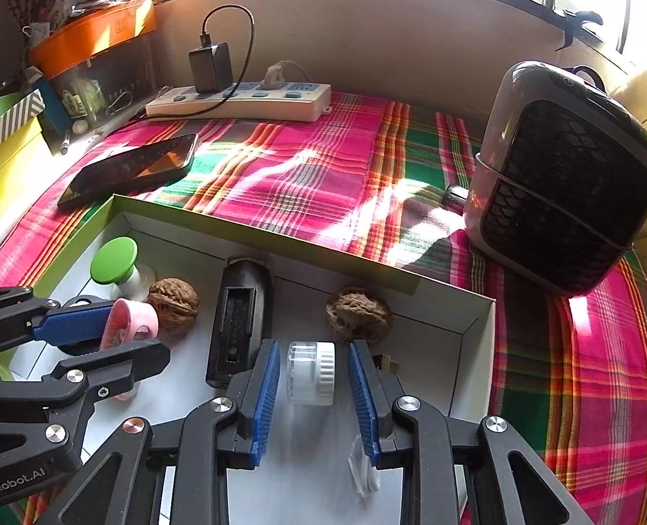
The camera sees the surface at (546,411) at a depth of 113 mm.
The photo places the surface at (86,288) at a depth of 155 mm.
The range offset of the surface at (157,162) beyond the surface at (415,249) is 53 mm.
